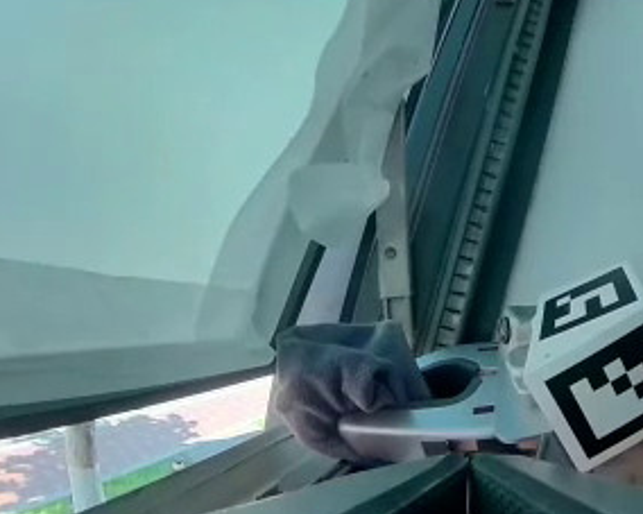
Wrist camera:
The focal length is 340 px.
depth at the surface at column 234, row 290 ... 333 millimetres.
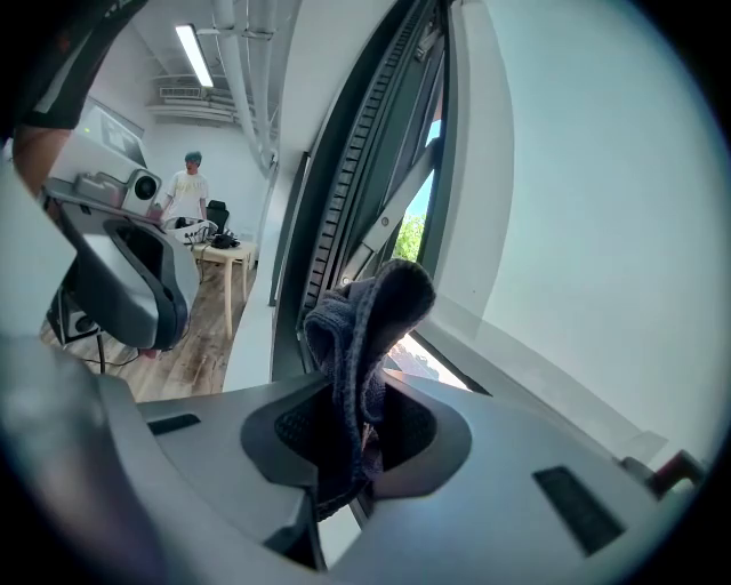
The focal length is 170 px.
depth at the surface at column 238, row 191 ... 2670 millimetres.
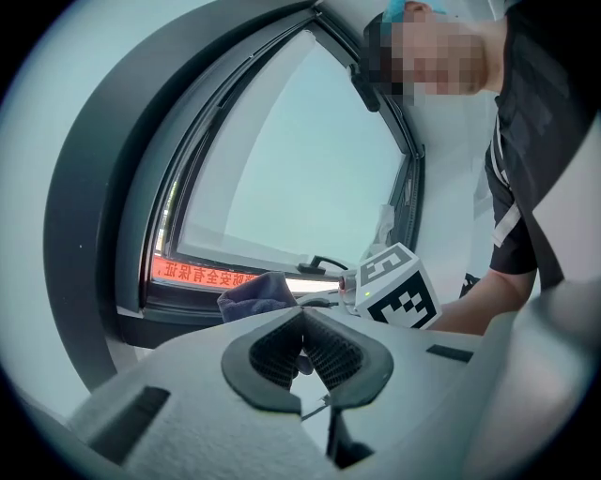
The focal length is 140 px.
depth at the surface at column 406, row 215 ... 622 millimetres.
